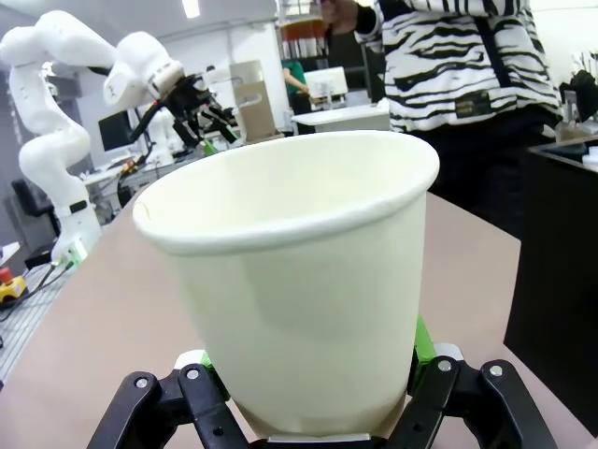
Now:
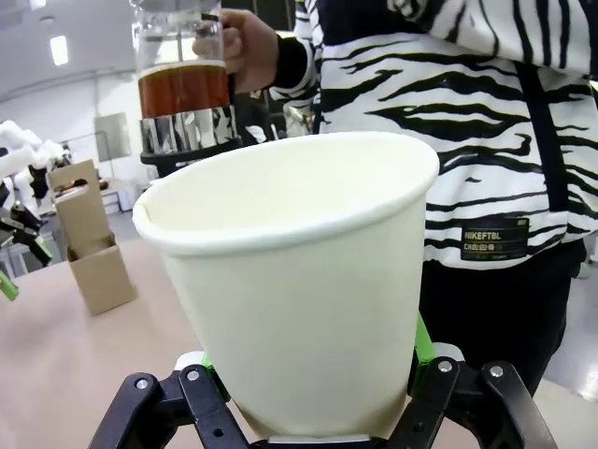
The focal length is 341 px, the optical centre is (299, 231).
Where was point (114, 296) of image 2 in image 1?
hidden
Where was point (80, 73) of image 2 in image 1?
[214, 24]
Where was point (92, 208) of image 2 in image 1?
[263, 112]
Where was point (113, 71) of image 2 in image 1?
[245, 22]
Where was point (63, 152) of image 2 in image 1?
[209, 91]
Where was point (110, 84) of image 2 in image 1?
[243, 34]
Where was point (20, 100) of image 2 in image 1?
hidden
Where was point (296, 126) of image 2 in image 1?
hidden
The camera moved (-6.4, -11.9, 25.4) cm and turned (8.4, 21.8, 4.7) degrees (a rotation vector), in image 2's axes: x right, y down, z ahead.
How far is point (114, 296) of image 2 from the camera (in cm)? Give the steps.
Same point in image 1: hidden, so can't triangulate
Estimated depth ≈ 46.2 cm
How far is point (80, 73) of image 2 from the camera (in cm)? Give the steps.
Same point in image 1: (214, 24)
Lens distortion: too large to triangulate
Estimated depth ≈ 464.4 cm
